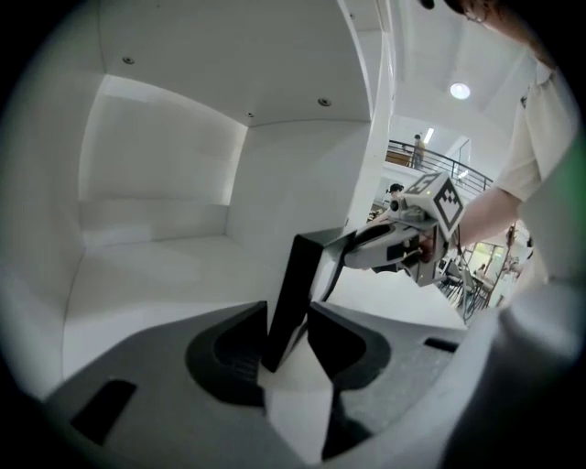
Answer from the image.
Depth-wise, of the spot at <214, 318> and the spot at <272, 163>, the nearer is the spot at <214, 318>.
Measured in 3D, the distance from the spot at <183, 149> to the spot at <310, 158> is 21.2 centimeters.
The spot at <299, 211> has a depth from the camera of 18.5 centimeters.
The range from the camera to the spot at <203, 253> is 19.6 centimeters.
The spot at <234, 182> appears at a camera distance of 25.5 centimeters.
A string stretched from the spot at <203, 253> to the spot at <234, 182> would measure 14.8 centimeters.
